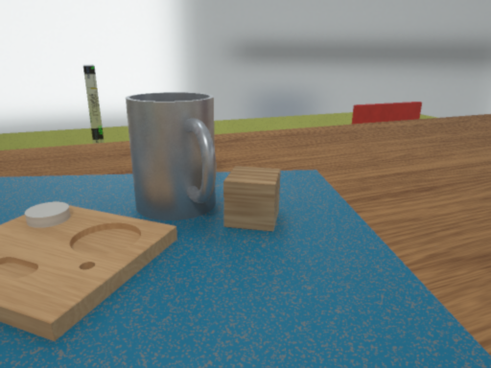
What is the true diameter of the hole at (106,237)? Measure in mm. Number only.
46

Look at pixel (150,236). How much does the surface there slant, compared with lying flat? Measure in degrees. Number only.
0

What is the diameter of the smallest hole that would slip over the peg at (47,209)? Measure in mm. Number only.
30

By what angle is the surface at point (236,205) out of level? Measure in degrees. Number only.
90

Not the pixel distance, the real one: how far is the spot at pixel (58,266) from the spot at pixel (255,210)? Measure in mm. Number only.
139

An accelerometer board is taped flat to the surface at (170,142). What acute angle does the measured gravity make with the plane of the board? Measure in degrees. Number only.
0

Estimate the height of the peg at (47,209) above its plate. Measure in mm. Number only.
8

